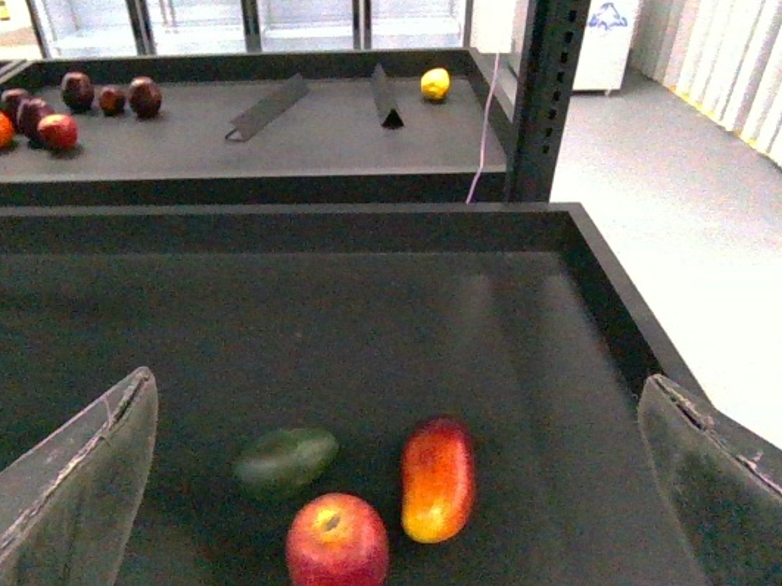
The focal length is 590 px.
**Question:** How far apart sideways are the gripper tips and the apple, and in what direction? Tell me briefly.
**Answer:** My estimate is 1.8 cm to the left.

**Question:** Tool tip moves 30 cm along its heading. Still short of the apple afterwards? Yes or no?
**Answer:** No

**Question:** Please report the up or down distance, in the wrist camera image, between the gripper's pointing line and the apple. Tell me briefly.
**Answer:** Just 33.2 cm down.

